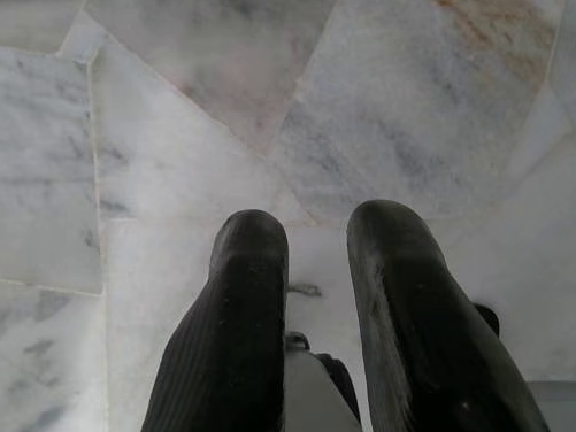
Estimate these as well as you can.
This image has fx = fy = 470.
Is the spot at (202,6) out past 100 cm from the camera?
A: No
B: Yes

A

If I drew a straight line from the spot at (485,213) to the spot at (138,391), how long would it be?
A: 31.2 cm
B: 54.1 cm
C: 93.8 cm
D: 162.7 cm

B

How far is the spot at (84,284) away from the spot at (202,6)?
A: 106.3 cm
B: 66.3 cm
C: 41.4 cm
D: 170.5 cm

C

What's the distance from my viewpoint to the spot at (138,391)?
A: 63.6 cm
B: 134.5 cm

A

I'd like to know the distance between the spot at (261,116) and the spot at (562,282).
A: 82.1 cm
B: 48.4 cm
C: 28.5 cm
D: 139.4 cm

B

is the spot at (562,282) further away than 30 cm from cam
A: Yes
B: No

A

